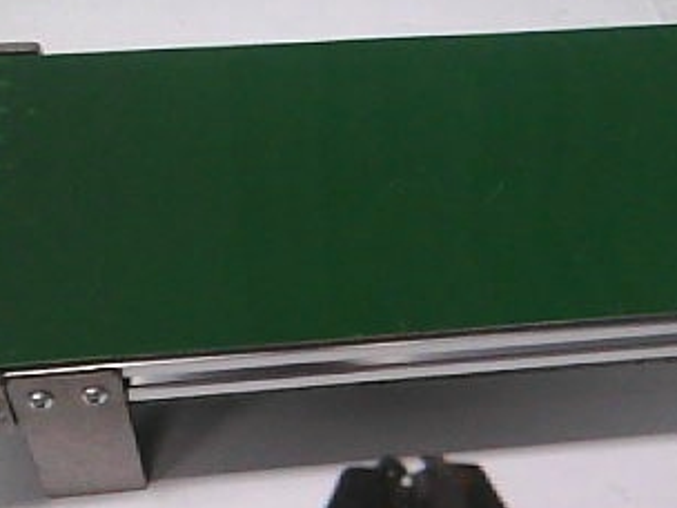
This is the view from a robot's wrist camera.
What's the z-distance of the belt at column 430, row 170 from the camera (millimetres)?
391 millimetres
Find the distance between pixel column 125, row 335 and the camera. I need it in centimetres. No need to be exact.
34 centimetres
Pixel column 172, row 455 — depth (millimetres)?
395 millimetres
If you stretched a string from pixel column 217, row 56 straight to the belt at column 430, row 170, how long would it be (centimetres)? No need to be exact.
10 centimetres
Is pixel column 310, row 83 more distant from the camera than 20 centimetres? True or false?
true
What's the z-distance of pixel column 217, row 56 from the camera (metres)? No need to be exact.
0.43 metres
